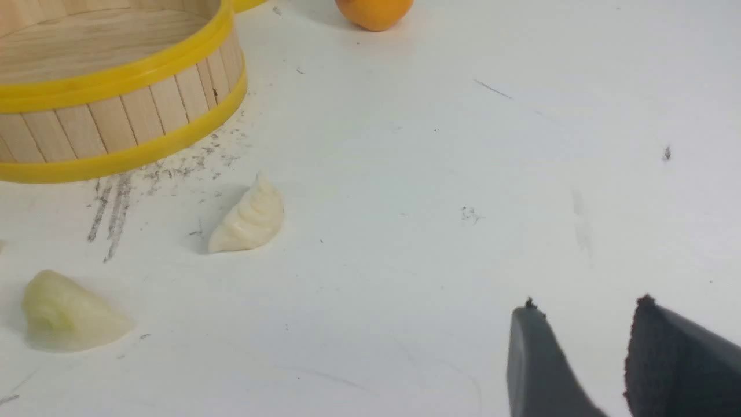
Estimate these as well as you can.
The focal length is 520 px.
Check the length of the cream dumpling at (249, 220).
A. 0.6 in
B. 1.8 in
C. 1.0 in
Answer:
B. 1.8 in
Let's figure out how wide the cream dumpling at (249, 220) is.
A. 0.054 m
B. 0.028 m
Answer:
B. 0.028 m
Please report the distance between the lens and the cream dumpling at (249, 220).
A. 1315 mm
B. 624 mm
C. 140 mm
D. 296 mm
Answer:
D. 296 mm
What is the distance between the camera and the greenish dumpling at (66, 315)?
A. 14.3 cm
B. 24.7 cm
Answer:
B. 24.7 cm
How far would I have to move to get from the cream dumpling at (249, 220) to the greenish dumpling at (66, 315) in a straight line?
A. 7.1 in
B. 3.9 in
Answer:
B. 3.9 in
